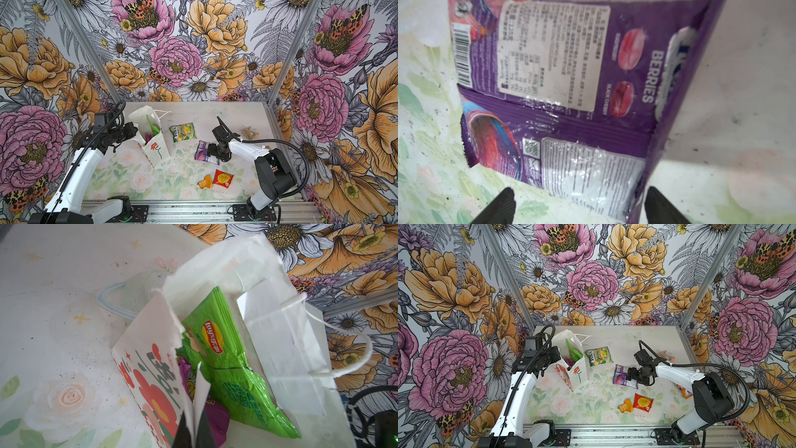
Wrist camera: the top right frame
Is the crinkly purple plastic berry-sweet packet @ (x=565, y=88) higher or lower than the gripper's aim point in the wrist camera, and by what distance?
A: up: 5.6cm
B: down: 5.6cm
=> A
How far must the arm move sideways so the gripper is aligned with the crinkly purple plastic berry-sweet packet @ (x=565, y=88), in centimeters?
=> Left: 0.6cm
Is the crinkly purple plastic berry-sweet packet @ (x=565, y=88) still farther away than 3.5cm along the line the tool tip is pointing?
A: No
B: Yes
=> A
